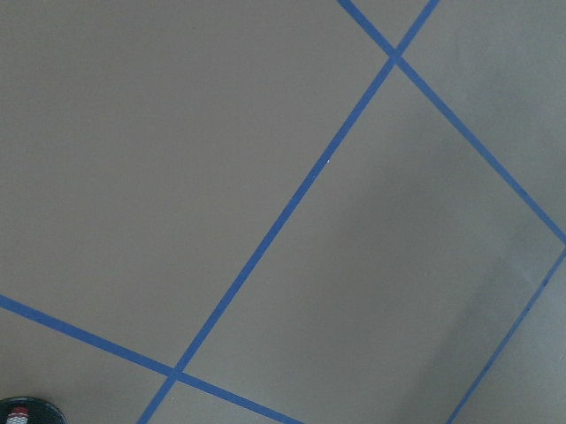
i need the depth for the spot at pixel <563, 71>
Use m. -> 0.502 m.
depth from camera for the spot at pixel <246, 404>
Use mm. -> 460 mm.
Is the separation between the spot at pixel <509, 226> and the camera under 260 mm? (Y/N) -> N.
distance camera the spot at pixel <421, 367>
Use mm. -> 540 mm.
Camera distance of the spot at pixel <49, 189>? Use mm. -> 345 mm.
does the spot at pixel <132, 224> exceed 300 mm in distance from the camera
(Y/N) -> Y.
